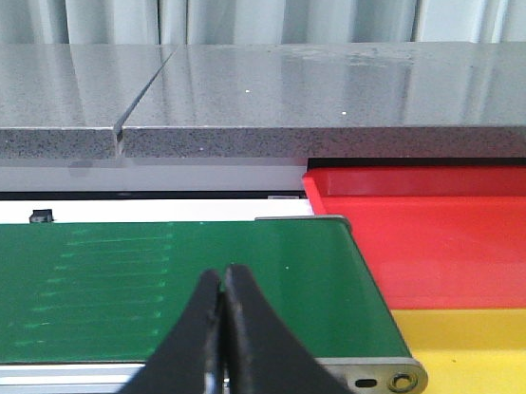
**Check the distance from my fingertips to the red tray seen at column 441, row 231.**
0.432 m

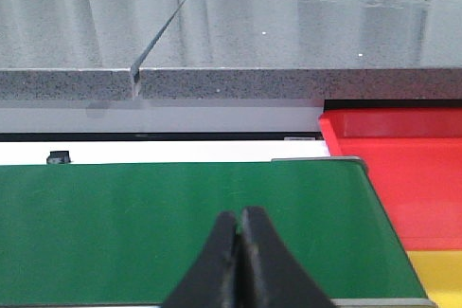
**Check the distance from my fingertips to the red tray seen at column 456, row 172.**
0.431 m

